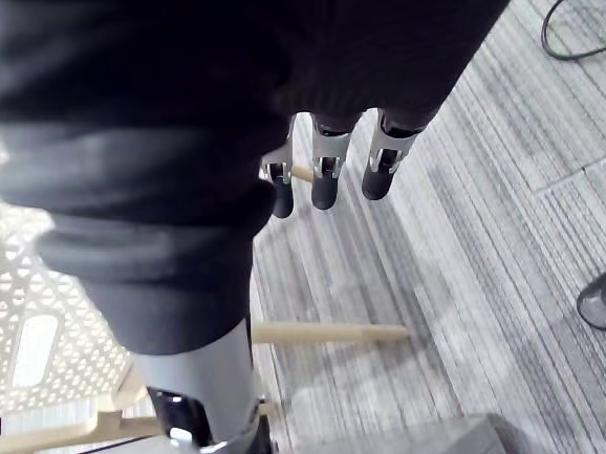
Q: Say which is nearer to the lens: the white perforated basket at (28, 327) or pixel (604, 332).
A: the white perforated basket at (28, 327)
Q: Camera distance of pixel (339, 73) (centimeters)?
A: 6.9 cm
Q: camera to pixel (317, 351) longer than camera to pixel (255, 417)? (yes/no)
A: yes
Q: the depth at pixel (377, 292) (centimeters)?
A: 61.0 cm
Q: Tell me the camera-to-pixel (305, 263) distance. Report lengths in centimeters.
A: 76.5 cm
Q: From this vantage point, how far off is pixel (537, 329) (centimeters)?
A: 42.6 cm
